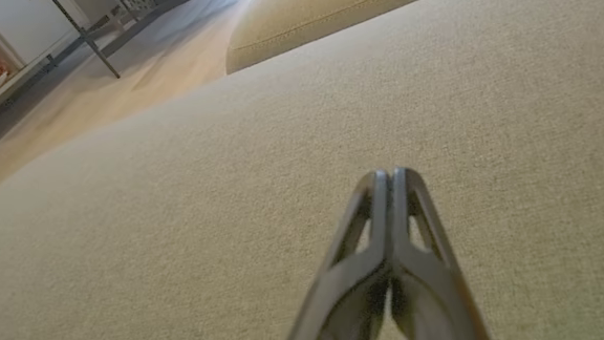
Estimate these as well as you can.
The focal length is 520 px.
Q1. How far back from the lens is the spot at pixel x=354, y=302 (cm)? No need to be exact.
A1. About 8 cm from the camera.

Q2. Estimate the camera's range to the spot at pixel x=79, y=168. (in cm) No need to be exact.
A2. Maybe 52 cm.

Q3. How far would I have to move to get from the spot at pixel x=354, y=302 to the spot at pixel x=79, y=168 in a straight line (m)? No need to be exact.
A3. 0.50 m or so.

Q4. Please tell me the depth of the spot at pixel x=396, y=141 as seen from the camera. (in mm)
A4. Roughly 280 mm.

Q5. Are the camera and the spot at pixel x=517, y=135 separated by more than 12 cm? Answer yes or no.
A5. Yes

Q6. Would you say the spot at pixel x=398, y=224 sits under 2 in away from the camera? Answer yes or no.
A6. No

